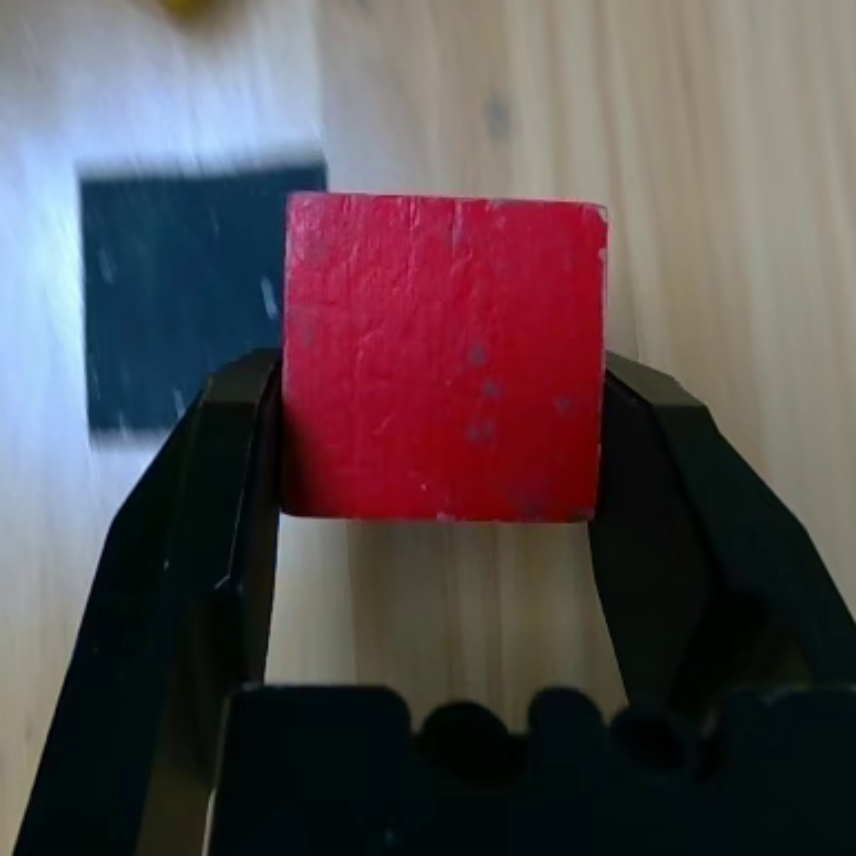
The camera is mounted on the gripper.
[request] How wide should I open the fingers to get around the red block? A rough figure will do.
[reply] Approximately 4cm
[request] How far is the red block from where the picture was taken? A rough figure will do.
[reply] Approximately 11cm
